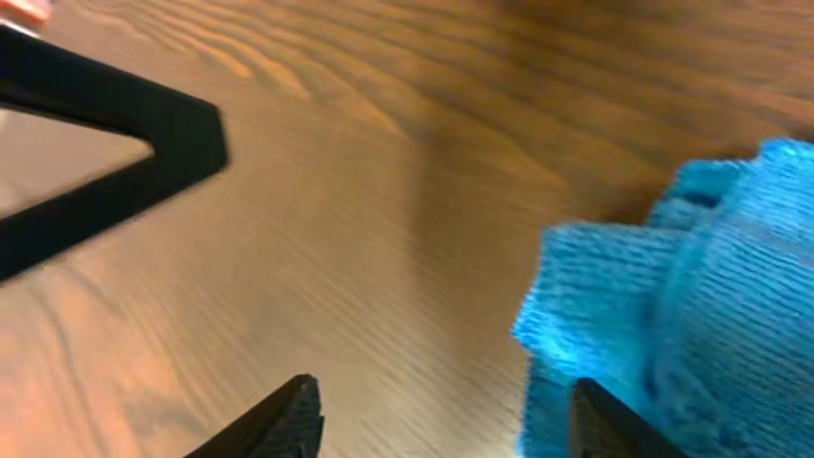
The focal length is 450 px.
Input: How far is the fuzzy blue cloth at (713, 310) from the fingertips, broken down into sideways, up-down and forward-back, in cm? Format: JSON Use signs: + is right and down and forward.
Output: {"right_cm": 6.2, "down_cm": -1.6, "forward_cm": 1.5}
